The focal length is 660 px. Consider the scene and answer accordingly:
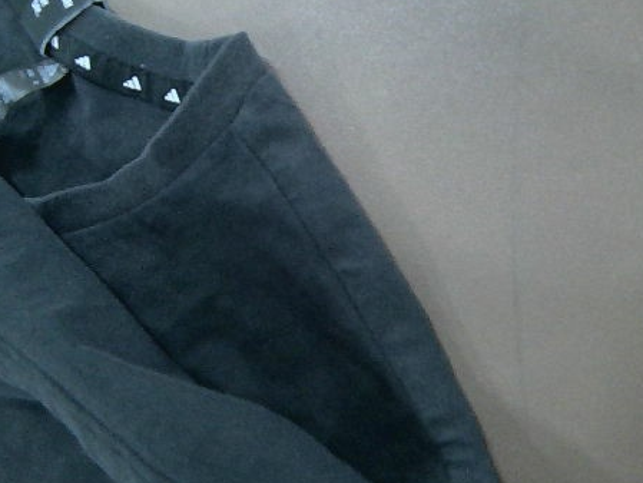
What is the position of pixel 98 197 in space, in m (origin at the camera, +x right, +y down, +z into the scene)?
(-0.075, -0.015, 0.222)

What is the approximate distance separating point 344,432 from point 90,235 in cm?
10.8

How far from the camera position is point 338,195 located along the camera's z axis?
0.635 feet

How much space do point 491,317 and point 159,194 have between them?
0.111 m

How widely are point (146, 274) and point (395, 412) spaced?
92 millimetres

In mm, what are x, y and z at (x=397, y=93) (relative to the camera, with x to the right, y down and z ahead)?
(22, -43, 192)

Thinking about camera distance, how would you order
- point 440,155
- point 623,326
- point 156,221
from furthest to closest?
point 156,221, point 440,155, point 623,326

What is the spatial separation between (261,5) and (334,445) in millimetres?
138

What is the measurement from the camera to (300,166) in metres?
0.199

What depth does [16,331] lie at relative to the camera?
0.663 feet

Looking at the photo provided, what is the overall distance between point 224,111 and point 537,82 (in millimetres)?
93

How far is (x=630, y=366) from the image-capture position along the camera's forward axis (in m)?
0.162

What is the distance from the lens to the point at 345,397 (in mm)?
187

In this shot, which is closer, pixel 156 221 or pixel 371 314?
pixel 371 314

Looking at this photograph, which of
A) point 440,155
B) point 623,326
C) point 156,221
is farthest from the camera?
point 156,221

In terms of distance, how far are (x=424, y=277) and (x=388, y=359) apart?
0.025 meters

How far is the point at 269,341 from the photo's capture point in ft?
0.650

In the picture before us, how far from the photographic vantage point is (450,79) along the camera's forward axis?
0.612 feet

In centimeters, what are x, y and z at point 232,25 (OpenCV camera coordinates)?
(-2.9, -7.0, 21.6)

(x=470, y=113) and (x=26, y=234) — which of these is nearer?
(x=470, y=113)

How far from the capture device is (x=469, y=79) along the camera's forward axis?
0.184 meters

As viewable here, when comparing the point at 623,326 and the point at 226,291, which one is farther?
the point at 226,291

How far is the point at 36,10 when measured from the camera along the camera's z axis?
0.240 m
